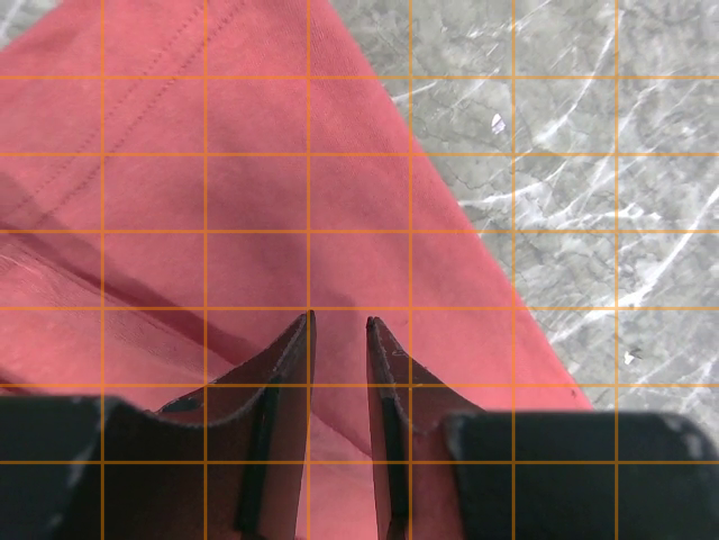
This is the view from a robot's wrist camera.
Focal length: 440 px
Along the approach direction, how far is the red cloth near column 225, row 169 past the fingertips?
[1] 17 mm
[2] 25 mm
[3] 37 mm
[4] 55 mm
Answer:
[3] 37 mm
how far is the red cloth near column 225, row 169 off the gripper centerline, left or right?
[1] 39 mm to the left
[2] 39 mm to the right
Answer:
[1] 39 mm to the left
